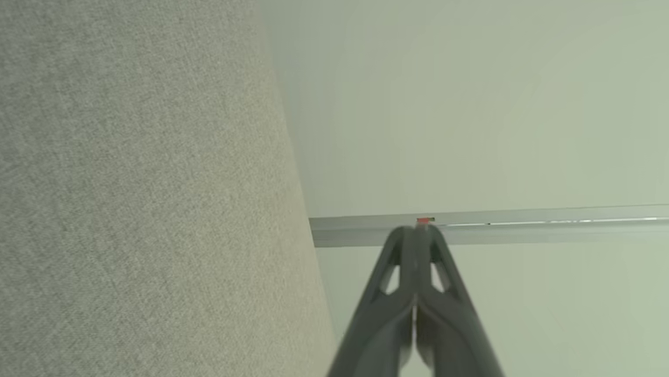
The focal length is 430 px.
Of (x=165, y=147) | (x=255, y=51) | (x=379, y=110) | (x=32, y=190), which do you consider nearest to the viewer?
(x=32, y=190)

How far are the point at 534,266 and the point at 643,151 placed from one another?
282mm

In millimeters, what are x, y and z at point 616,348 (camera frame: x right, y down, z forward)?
(595, 338, 799)

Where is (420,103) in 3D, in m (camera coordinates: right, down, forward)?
(0.145, -0.143, 0.707)

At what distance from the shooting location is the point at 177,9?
10.65 inches

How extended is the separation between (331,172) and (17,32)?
63.3cm

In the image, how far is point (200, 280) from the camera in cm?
27.1

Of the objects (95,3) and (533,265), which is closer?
(95,3)

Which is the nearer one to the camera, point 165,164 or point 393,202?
point 165,164

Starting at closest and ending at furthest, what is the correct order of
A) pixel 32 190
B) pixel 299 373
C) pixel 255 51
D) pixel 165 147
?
pixel 32 190 < pixel 165 147 < pixel 255 51 < pixel 299 373

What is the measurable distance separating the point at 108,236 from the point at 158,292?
4.4cm

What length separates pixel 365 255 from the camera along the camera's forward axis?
860 mm

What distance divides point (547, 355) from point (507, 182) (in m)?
0.42

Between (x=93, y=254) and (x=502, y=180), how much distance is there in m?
0.67

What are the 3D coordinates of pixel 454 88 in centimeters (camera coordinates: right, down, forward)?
(19.6, -16.3, 68.6)

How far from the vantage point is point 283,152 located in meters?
0.42

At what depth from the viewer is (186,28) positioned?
0.28 m

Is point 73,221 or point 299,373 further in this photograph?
point 299,373

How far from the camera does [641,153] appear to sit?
0.65m

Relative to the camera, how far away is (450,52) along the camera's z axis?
0.66 meters

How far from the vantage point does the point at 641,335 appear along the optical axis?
0.77 m

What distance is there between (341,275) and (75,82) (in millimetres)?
742

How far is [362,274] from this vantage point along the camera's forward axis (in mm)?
877
